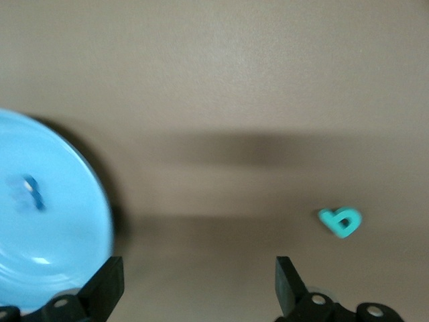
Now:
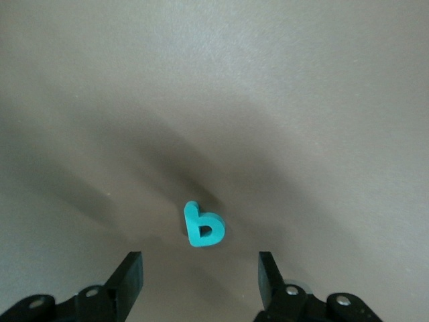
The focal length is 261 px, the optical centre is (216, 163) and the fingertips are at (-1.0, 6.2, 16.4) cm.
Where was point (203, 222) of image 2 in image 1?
[340, 218]
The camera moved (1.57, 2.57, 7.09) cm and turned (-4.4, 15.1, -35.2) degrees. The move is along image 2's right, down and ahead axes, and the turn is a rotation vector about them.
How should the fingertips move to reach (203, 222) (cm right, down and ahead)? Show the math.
Same point in image 1: (340, 218)
Lens distortion: small
With the camera's turn undone = (340, 218) rotated by (4.4, -15.1, 35.2) degrees = (223, 232)
Disparity in x = 223 - 203 = 20 px
Pixels from centre = 223 - 216 = 7 px
Depth = (focal length × move right - pixels from centre × move ahead) / disparity = (261 × 1.57 - 7 × 7.09) / 20 = (409.77 - 49.63) / 20 = 360.14 / 20 = 18.0 cm
Right of the camera = (x - centre x) × depth / focal length = (203 - 216) × 18.0 / 261 = -0.9 cm
Down from the camera = (y - centre y) × depth / focal length = (222 - 163) × 18.0 / 261 = 4.1 cm
From the fingertips = (right, down, depth) - fingertips = (-0.9, 4.1, 18.0) - (-1.0, 6.2, 16.4) = (0.1, -2.1, 1.6) cm
If I closed now, would that point be between the fingertips? no
